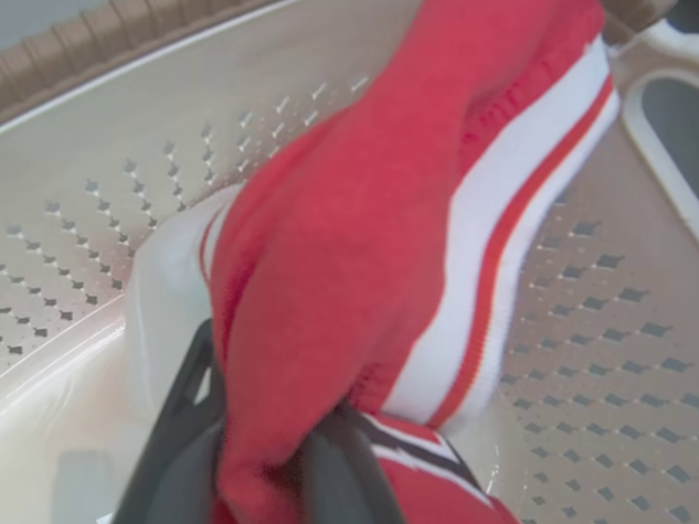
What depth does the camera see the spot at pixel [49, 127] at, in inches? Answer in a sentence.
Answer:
The range from the camera to the spot at pixel [49, 127] is 4.7 in.
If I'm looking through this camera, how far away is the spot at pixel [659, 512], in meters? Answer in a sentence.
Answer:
From the viewpoint of this photo, the spot at pixel [659, 512] is 0.185 m away.
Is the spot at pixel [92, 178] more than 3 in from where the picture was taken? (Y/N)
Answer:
Y.
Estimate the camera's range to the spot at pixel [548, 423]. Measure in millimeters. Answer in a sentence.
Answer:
From the lens, the spot at pixel [548, 423] is about 231 mm away.
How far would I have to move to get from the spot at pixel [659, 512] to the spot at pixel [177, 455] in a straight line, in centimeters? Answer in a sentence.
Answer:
The direct distance between the spot at pixel [659, 512] and the spot at pixel [177, 455] works out to 18.2 cm.
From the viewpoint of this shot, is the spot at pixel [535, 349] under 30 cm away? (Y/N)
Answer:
Y.
